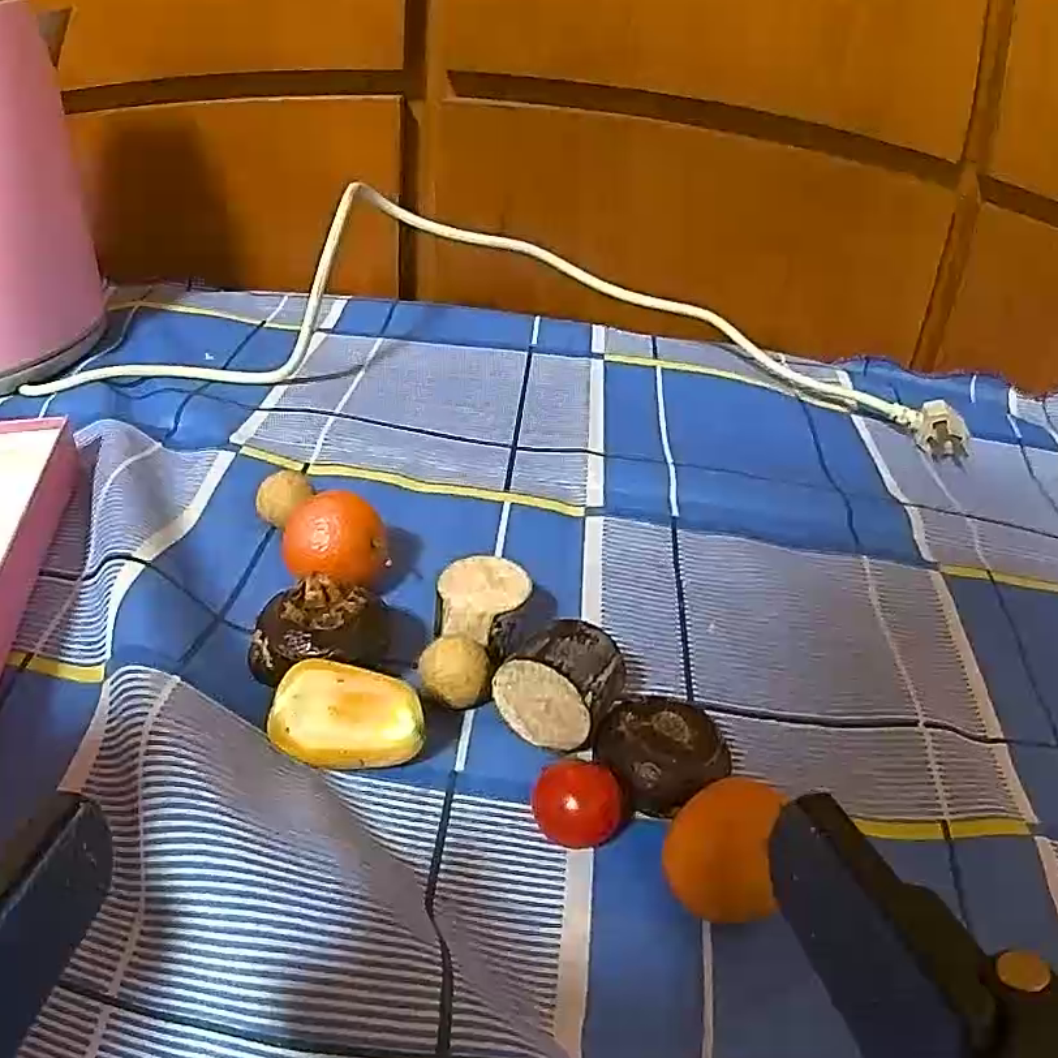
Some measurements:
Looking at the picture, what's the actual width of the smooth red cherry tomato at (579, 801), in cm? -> 2.6 centimetres
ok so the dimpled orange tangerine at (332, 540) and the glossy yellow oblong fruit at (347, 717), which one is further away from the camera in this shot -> the dimpled orange tangerine
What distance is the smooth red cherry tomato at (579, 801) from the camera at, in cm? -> 21.5 centimetres
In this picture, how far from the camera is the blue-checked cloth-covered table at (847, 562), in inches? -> 13.2 inches
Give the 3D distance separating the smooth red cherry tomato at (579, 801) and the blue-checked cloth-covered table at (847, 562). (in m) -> 0.203 metres
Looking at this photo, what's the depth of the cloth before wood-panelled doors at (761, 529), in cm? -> 35.3 centimetres
